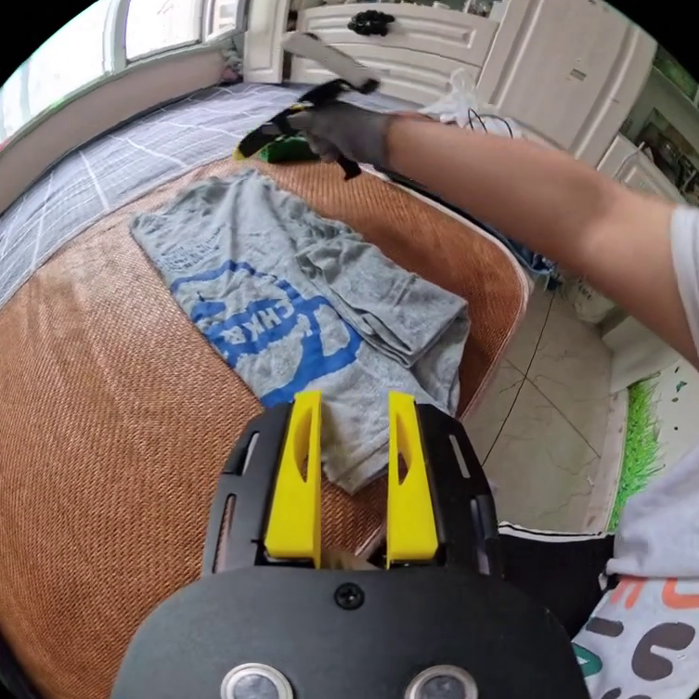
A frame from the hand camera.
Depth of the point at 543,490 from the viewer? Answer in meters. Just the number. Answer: 1.20
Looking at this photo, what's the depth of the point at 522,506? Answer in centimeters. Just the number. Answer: 113
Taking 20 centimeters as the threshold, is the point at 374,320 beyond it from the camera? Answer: yep
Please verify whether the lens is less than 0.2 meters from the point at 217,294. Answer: nope
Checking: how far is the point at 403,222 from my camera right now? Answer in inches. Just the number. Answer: 26
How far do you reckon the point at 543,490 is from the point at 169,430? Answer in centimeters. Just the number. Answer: 187
